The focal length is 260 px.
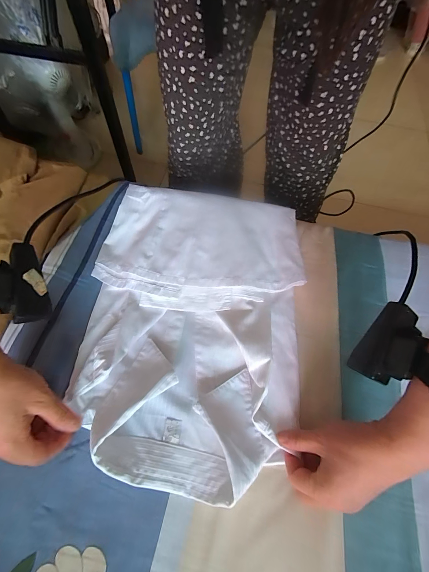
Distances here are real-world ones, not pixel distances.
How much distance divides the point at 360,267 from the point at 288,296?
139 mm

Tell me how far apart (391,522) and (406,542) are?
0.061 feet

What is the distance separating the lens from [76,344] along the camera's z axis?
328mm

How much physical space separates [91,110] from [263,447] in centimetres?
150.1

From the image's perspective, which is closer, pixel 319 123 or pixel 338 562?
pixel 338 562

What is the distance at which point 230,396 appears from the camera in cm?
30.1

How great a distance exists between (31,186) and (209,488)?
1.600 feet

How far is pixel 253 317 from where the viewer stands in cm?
32.8

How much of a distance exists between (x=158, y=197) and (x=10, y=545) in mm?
424

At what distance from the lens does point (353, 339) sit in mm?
343

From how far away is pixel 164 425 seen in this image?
289 mm

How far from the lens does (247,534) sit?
0.252 m

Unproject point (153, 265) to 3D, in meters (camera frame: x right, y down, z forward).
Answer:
(-0.084, -0.028, 0.361)

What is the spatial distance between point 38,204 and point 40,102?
84.1 cm

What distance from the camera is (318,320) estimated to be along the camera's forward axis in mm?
351

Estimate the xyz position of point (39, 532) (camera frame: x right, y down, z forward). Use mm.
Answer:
(-163, 229, 244)

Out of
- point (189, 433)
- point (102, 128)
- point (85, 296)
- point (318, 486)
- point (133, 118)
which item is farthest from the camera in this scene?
point (102, 128)

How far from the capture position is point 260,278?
35.4 centimetres

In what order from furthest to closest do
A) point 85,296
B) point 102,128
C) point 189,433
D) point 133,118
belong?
point 102,128
point 133,118
point 85,296
point 189,433

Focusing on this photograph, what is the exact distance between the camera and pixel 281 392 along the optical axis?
301 mm

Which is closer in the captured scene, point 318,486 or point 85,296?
point 318,486

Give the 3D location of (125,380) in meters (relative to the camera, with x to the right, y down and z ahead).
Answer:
(-0.101, 0.107, 0.300)

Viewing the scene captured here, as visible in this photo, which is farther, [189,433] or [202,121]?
[202,121]
